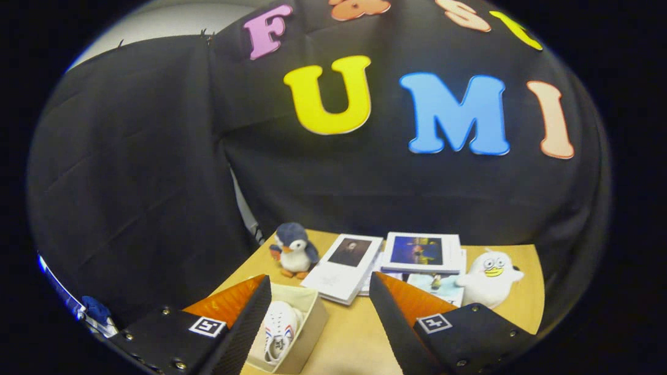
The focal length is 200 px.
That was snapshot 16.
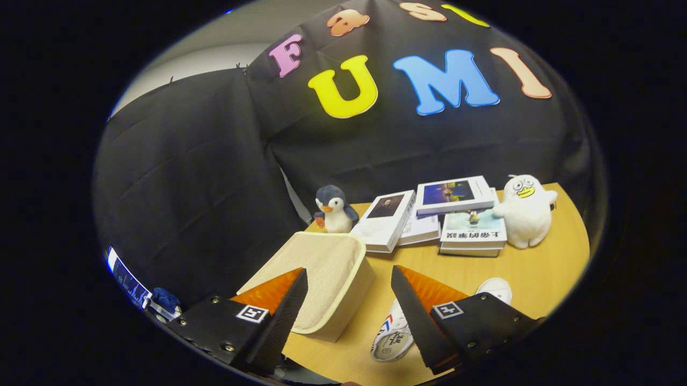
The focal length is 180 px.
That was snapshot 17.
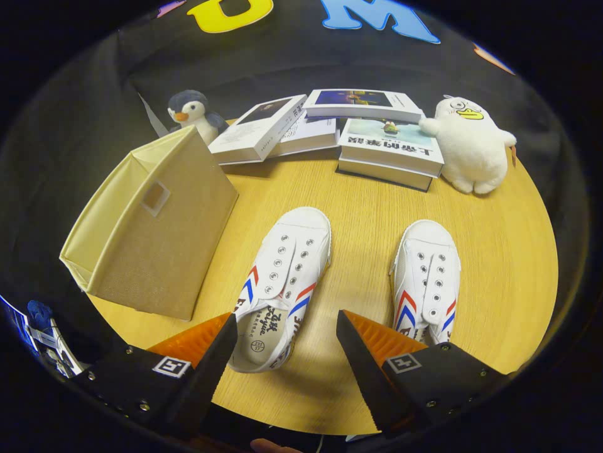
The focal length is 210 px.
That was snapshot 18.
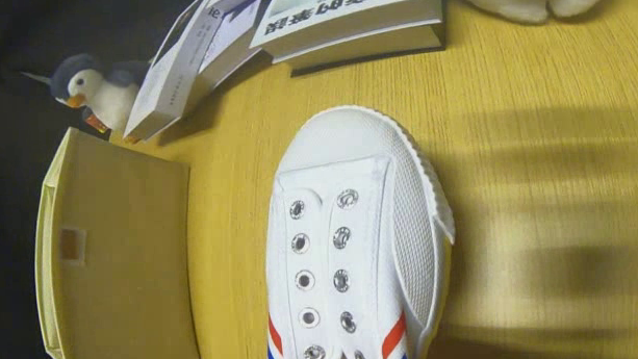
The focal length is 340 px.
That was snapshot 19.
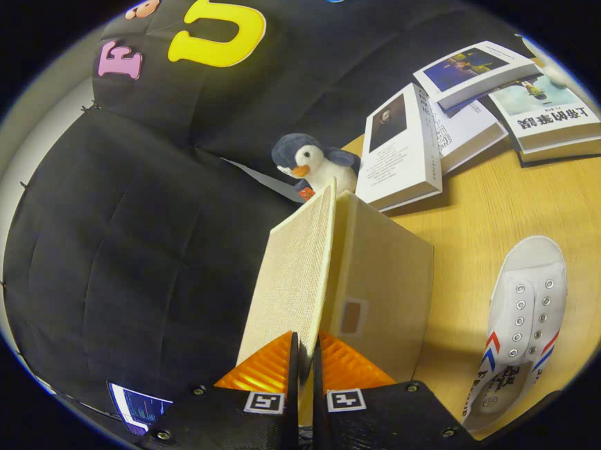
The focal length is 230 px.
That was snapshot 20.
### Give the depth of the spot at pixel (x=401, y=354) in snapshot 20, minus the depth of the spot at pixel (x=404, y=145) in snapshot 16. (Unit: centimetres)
-44.2 cm

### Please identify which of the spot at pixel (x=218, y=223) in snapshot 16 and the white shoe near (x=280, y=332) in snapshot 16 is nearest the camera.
the white shoe near (x=280, y=332) in snapshot 16

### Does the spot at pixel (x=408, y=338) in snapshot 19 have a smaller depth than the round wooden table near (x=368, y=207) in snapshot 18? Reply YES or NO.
YES

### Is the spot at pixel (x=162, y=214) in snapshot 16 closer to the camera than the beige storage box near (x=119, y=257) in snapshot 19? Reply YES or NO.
NO

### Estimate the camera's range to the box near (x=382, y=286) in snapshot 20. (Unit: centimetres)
~19.9 cm

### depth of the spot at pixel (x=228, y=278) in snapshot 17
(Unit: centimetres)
~74.4 cm

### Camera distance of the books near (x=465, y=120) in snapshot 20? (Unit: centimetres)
~22.7 cm

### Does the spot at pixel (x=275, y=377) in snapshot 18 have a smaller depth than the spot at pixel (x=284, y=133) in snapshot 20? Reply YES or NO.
YES

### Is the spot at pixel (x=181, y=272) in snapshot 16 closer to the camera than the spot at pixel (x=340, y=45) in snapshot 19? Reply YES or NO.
NO

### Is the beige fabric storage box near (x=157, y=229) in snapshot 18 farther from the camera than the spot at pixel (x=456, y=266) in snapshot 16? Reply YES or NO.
NO

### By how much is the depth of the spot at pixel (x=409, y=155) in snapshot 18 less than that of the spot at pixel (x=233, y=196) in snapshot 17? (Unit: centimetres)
61.4 cm

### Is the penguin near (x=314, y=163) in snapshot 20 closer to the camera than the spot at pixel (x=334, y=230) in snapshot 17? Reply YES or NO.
YES

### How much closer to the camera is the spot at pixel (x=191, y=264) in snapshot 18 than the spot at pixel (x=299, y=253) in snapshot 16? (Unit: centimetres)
33.4 cm

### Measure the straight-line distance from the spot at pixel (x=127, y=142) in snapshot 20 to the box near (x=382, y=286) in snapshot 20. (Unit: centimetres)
~123.1 cm

